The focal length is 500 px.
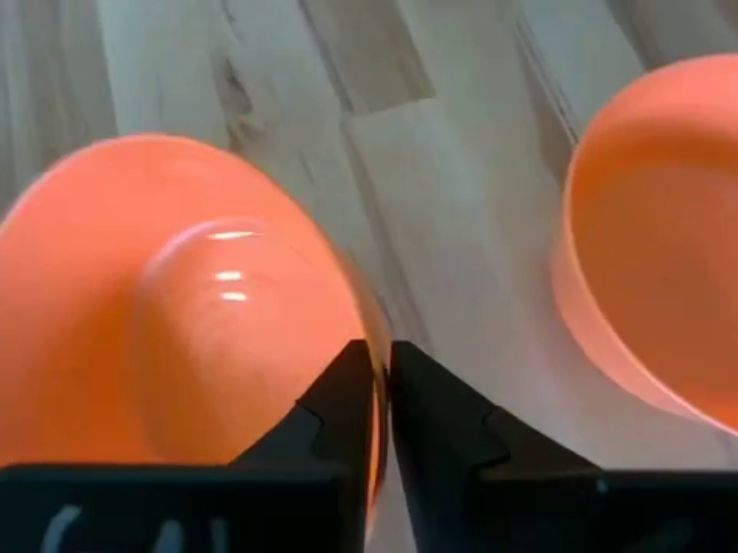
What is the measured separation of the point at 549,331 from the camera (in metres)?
0.167

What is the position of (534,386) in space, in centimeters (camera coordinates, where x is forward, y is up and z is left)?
(16.2, -3.5, -5.3)

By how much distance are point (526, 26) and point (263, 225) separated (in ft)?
0.495

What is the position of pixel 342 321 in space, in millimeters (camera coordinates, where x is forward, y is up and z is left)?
(122, -11, 7)

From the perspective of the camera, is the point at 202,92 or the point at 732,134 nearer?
the point at 732,134

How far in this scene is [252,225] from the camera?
0.413ft

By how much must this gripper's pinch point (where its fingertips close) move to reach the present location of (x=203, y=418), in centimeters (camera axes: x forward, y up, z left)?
(2.0, -1.8, 4.8)

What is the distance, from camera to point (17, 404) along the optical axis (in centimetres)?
11.7

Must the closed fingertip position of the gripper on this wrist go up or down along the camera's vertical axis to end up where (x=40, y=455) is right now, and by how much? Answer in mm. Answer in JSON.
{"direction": "down", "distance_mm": 24}

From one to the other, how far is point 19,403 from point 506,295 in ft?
0.478

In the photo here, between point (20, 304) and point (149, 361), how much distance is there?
0.034 metres

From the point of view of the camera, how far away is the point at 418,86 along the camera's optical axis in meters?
0.197

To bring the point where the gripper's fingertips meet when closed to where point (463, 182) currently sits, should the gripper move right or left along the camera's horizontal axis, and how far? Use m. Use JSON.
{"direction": "right", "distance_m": 0.030}

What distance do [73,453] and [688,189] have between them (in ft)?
0.680

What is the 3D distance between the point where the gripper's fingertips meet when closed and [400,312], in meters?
0.060

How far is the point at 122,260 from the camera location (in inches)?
5.05

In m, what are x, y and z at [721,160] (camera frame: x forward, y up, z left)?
(0.176, 0.040, -0.120)

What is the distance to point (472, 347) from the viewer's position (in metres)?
0.165

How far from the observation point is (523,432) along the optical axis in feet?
0.224

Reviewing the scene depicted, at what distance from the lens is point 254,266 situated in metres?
0.128

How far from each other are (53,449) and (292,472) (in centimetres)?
11.7

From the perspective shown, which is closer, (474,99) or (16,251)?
(16,251)

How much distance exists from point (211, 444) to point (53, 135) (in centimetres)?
14.5

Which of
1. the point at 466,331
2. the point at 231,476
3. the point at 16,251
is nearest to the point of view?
the point at 231,476

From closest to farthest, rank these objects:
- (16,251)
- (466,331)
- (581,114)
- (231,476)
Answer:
(231,476) < (16,251) < (466,331) < (581,114)

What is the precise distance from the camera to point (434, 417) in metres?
0.073

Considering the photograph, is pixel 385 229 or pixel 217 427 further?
pixel 385 229
